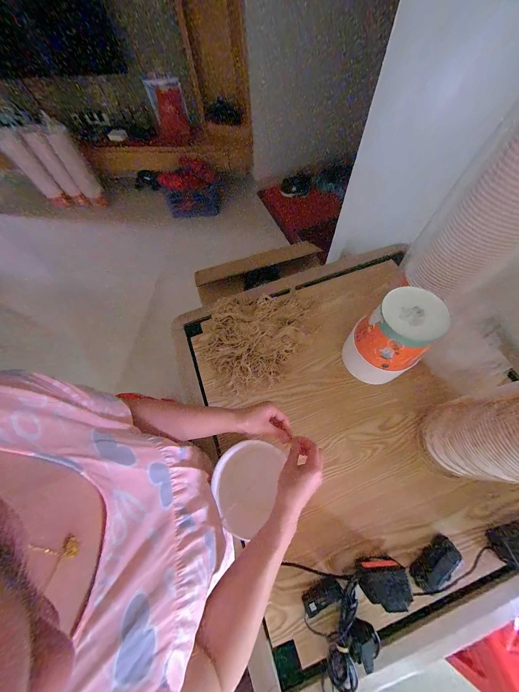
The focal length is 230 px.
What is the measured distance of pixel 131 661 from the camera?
18.6 cm

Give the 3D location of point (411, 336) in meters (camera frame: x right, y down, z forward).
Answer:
(0.297, -0.019, 0.455)

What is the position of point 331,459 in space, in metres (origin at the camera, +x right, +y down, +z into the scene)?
(0.178, 0.280, 0.572)

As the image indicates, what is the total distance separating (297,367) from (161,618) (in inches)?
20.78

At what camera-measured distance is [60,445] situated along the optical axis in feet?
0.746

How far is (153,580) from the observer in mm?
233

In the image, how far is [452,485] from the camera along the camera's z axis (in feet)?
1.757

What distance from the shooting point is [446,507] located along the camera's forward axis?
20.45 inches

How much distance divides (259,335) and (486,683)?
3.340 ft

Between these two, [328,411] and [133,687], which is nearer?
[133,687]

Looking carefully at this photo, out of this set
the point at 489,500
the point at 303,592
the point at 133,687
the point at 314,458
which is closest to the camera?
the point at 133,687

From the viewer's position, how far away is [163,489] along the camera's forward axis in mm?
302

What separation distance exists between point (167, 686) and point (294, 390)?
0.503 meters

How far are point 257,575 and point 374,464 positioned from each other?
36.7cm

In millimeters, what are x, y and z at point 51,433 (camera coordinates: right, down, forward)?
(-203, 85, 226)

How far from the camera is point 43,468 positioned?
20.7cm

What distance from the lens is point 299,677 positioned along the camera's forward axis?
1.406ft

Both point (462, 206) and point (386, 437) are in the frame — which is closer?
point (462, 206)

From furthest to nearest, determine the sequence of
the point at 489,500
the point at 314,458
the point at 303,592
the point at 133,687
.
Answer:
1. the point at 489,500
2. the point at 303,592
3. the point at 314,458
4. the point at 133,687

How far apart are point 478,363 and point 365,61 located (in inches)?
24.84

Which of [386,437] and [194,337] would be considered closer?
[386,437]

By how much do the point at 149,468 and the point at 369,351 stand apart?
1.569ft

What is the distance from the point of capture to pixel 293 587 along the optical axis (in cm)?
47.0
